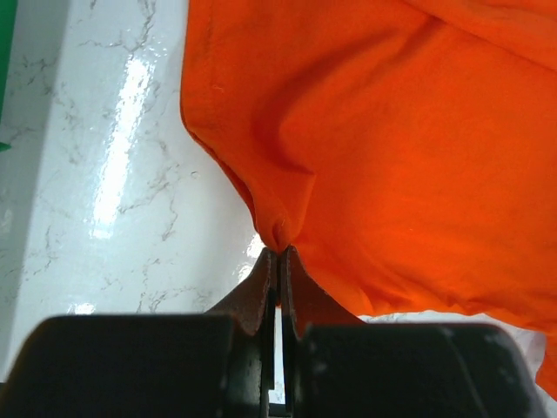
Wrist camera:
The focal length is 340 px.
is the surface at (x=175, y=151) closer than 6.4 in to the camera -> no
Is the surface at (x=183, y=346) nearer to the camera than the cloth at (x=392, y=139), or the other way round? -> the surface at (x=183, y=346)
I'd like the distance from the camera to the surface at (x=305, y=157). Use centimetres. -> 22.5 cm
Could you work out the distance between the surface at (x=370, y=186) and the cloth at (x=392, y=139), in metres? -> 0.035 m
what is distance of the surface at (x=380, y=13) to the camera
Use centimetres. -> 20.0 cm
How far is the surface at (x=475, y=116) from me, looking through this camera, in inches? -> 9.5 in
